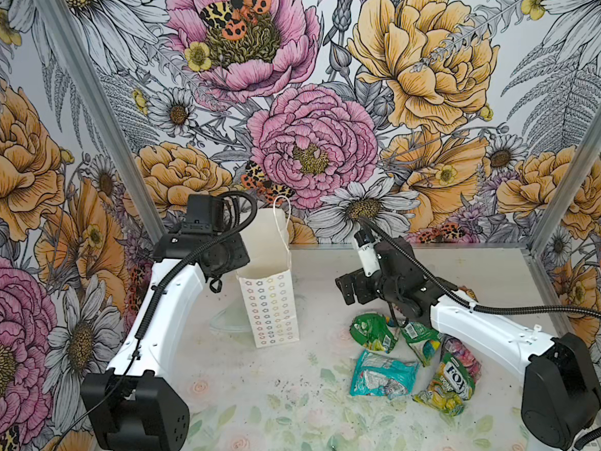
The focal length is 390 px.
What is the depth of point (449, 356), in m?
0.876
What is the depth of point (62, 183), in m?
0.809
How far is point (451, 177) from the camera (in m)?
1.089
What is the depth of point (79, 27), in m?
0.801
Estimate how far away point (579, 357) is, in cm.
49.7
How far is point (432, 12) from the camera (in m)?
0.793
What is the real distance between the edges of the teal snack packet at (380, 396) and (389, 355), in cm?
9.7
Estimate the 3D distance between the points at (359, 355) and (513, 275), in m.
0.554
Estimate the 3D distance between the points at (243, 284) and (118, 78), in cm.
55.8
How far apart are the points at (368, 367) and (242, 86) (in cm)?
71.7
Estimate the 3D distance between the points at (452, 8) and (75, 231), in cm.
91.8
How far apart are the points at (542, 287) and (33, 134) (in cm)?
129.4
